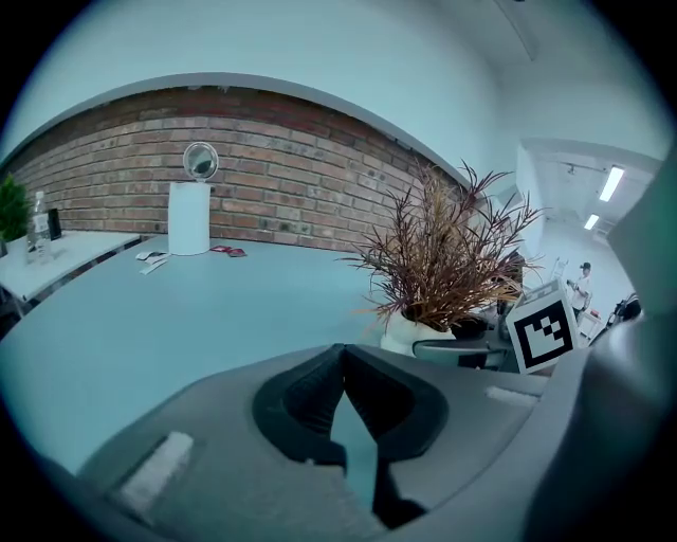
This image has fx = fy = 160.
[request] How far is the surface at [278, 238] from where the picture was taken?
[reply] 0.695 m
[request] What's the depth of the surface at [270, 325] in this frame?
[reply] 0.232 m
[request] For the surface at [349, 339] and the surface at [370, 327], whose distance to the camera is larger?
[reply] The surface at [370, 327]
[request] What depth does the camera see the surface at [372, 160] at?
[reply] 0.714 m
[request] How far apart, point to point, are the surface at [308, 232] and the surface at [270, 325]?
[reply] 0.570 m
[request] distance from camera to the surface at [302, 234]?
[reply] 0.730 m
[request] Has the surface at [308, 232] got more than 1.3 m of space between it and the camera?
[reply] Nope
